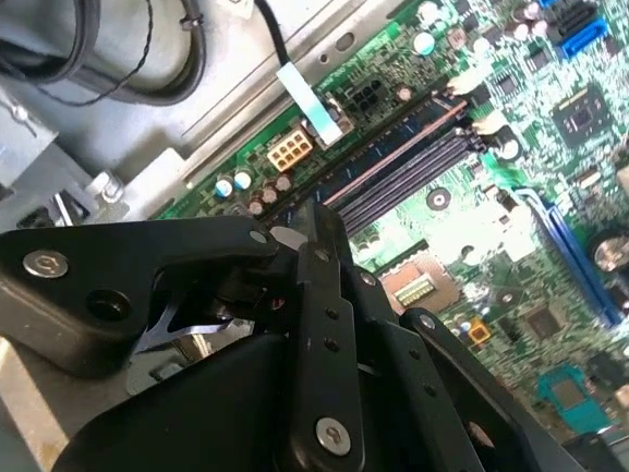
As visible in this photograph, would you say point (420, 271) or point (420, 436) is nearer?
point (420, 436)

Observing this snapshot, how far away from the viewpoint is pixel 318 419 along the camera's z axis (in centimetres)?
6.4

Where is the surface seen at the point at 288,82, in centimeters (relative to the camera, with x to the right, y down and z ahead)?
(-1.1, -6.2, 17.4)

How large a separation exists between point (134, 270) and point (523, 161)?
19.1 centimetres

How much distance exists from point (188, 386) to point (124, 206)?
161mm

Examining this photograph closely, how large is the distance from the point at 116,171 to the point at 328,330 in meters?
0.176

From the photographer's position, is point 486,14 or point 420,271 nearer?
point 486,14

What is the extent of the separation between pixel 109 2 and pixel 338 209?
0.137 metres

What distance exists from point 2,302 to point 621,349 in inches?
12.27

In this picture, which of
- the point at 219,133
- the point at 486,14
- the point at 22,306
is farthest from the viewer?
the point at 219,133

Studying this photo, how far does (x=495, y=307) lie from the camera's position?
247mm

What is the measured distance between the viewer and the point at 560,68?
190mm

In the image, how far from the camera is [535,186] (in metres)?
0.214

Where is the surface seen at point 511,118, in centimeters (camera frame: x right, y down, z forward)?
(9.0, -5.4, 19.9)

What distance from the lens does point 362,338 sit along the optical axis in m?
0.101

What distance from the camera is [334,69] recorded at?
18.8 cm

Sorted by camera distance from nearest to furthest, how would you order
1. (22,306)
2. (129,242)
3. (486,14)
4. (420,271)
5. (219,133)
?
(22,306) < (129,242) < (486,14) < (219,133) < (420,271)

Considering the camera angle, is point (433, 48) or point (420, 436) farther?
point (433, 48)

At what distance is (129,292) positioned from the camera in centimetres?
7.2

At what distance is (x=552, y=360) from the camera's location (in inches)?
10.49

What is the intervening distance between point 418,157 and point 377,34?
0.184 feet

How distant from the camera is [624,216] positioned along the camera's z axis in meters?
0.223

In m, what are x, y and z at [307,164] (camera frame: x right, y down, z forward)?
(-0.003, -0.033, 0.201)
